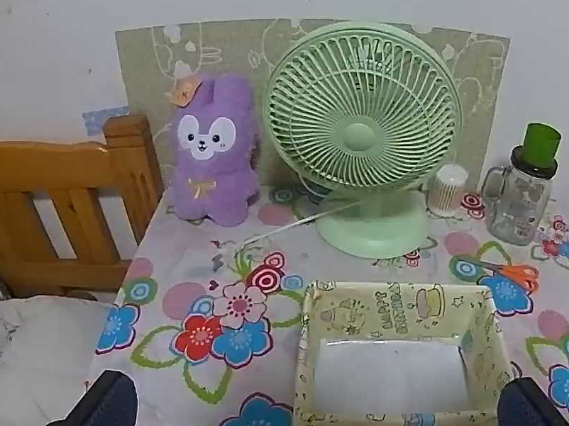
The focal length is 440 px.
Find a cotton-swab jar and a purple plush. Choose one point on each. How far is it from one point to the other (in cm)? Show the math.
Cotton-swab jar: pixel (449, 191), depth ≈ 65.5 cm
Purple plush: pixel (215, 152), depth ≈ 60.4 cm
Gap in the image plane ≈ 35.6 cm
Depth gap = 65.5 - 60.4 = 5.1 cm
Total distance = sqrt(gap in the image plane^2 + depth gap^2) = sqrt(35.6^2 + 5.1^2) = 36.0 cm
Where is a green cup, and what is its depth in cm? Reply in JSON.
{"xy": [540, 144], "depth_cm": 53.2}
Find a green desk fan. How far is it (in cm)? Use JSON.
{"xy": [360, 137], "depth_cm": 44.5}
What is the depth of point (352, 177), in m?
0.50
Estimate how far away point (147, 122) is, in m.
0.66
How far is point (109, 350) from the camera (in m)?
0.49
